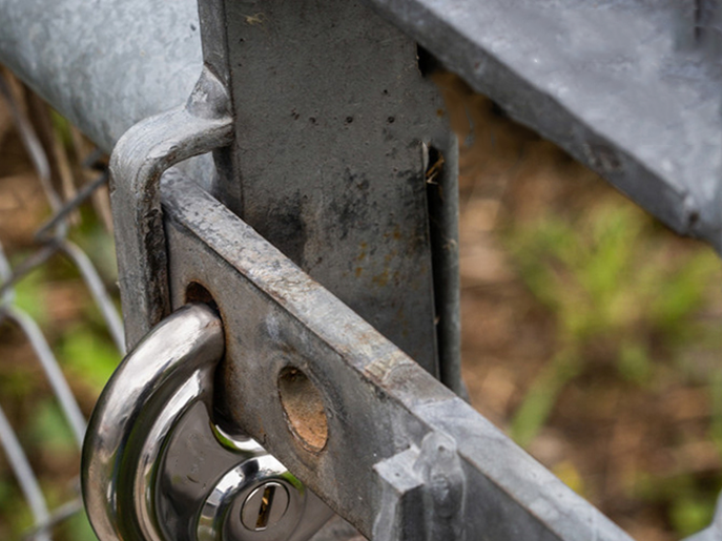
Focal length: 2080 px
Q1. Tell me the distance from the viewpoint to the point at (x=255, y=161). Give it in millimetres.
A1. around 467 millimetres

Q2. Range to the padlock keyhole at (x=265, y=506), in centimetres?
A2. around 49.2 centimetres

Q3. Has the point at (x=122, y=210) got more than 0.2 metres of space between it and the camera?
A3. yes

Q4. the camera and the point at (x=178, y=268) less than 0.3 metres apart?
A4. no

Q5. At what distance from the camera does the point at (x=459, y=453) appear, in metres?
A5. around 0.398 metres

